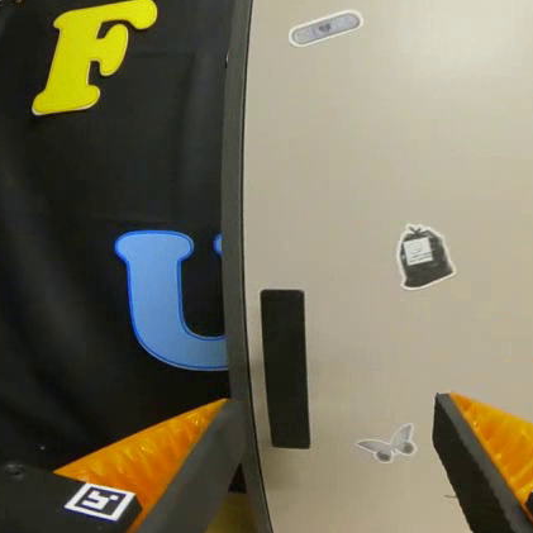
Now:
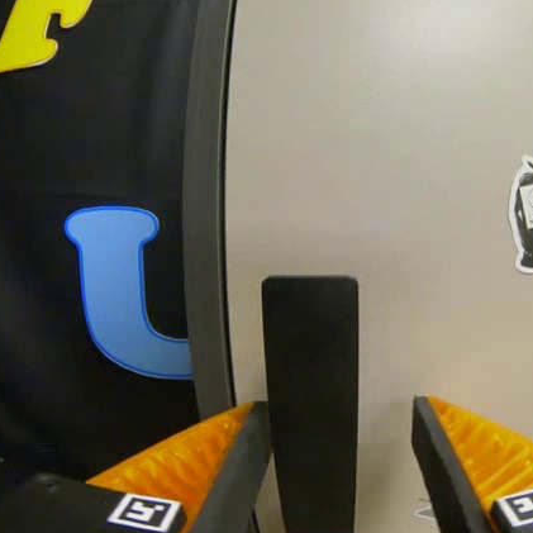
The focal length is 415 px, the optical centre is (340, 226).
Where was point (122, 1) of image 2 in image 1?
[152, 52]
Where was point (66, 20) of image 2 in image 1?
[105, 69]
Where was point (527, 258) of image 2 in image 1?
[408, 281]
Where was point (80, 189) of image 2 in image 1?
[127, 216]
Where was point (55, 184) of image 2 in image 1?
[105, 211]
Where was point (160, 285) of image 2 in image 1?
[194, 294]
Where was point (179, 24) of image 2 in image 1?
[203, 75]
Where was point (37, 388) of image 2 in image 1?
[86, 380]
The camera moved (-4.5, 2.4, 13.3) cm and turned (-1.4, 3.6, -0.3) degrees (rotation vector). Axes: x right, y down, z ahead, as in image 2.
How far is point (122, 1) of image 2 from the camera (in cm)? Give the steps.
Match in image 1: (152, 52)
Lens distortion: too large to triangulate
Estimated depth ≈ 54.9 cm
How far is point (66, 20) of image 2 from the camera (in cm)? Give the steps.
Match in image 1: (105, 69)
Lens distortion: too large to triangulate
Estimated depth ≈ 52.9 cm
